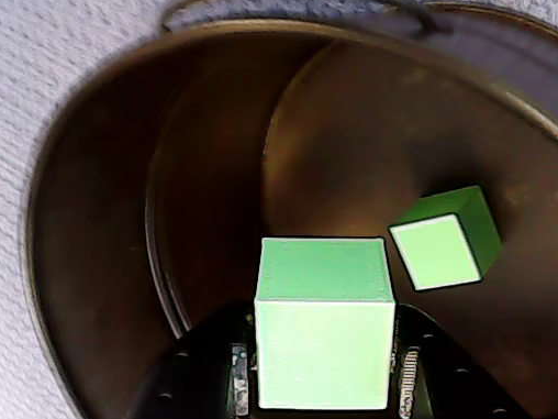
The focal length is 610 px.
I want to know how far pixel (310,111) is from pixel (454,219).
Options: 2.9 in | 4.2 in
2.9 in

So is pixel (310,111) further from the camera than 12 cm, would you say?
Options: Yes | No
Yes

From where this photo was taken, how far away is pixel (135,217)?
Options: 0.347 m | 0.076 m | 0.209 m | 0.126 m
0.209 m

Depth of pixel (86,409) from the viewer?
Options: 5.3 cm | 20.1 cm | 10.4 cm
20.1 cm

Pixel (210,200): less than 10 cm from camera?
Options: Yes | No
No

